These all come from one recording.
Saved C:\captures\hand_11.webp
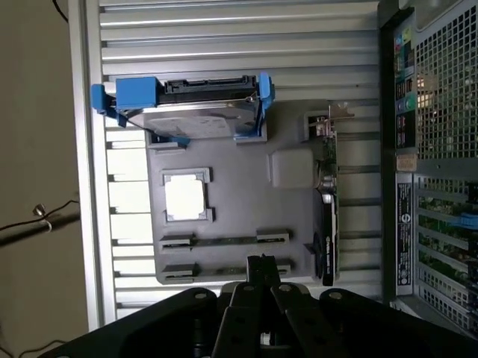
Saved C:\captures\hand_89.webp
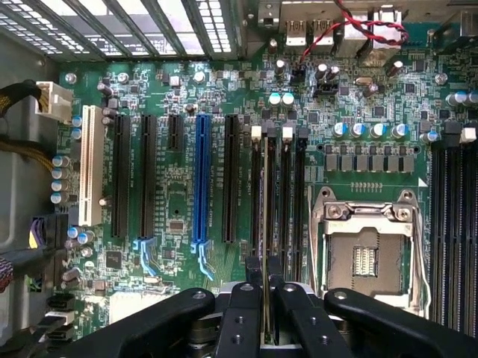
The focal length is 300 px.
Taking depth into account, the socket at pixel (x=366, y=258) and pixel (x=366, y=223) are 26 mm apart.
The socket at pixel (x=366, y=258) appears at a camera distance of 202 mm.
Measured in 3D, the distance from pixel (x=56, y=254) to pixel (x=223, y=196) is 127 mm.
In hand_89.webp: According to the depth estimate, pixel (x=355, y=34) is 180 mm from the camera.
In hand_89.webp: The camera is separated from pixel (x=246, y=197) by 211 mm.
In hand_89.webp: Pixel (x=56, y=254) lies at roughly 208 mm from the camera.
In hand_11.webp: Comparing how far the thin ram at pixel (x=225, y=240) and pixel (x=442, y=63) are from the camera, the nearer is pixel (x=442, y=63).
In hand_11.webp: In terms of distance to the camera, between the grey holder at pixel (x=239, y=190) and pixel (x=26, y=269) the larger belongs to pixel (x=26, y=269).
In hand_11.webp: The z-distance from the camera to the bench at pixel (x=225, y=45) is 345 mm.
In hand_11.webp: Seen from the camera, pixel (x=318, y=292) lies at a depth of 354 mm.
